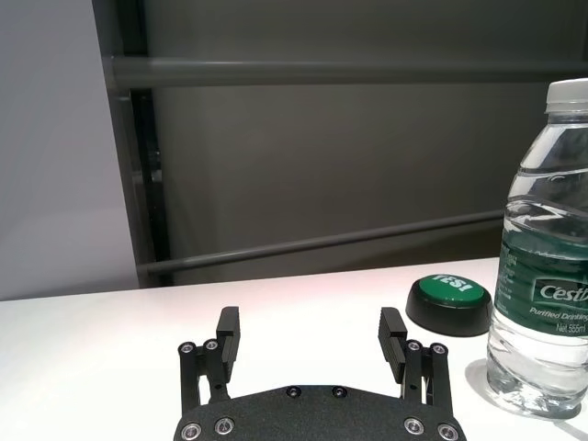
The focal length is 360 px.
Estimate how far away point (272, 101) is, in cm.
87.2
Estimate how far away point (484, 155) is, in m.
1.07
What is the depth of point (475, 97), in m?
1.01
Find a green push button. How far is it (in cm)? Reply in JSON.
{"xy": [447, 299], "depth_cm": 35.7}
